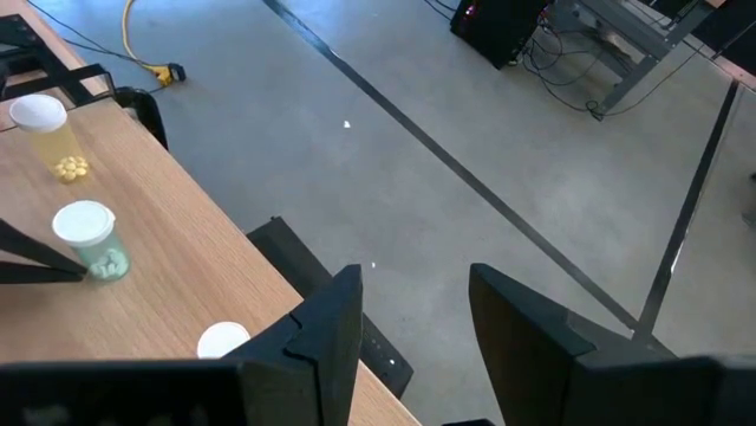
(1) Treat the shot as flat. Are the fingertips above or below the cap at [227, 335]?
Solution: In the shot, the fingertips are above the cap at [227, 335].
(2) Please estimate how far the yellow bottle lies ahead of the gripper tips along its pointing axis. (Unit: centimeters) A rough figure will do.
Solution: The yellow bottle is 15 cm ahead.
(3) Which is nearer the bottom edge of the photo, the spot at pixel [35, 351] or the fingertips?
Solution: The spot at pixel [35, 351] is closer to the bottom edge than the fingertips.
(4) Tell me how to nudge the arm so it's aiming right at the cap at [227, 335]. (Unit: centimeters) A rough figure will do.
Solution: 10 cm to the left and 8 cm down.
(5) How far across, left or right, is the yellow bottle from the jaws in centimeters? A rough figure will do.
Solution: About 23 cm to the left.
